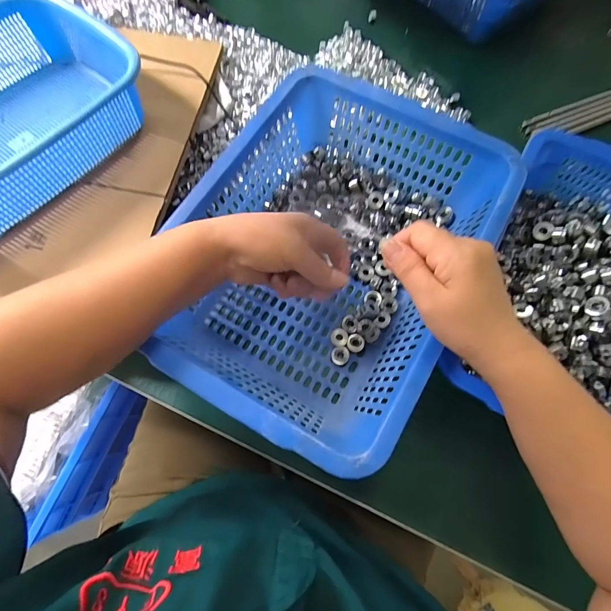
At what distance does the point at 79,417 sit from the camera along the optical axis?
0.70 meters

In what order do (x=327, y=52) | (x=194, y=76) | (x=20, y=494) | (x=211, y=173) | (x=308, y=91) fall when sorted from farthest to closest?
(x=20, y=494), (x=327, y=52), (x=194, y=76), (x=308, y=91), (x=211, y=173)

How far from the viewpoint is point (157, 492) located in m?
0.45

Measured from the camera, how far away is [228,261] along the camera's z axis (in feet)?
0.94

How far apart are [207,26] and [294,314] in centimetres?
46.6

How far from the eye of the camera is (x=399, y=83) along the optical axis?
512 mm

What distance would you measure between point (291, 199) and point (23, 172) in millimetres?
267

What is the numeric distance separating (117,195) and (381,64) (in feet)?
1.39

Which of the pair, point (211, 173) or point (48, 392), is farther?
point (211, 173)

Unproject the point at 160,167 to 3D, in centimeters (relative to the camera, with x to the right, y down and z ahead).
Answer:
(-16.9, -16.0, 40.3)

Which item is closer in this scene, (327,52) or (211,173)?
(211,173)

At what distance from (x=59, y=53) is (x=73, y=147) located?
194mm

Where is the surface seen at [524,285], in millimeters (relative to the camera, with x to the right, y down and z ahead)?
(222, -21, 352)

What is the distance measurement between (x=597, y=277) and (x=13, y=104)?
2.255ft

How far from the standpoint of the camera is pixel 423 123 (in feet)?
1.21

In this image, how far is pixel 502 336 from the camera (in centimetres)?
23.9

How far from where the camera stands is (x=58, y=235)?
14.74 inches

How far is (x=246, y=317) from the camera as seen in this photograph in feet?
1.36

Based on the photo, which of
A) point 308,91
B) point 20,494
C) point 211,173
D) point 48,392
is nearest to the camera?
point 48,392

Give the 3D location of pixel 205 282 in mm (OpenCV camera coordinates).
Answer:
(-81, -19, 284)

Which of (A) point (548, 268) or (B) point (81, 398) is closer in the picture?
(A) point (548, 268)

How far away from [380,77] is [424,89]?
66 mm

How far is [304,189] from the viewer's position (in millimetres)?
435
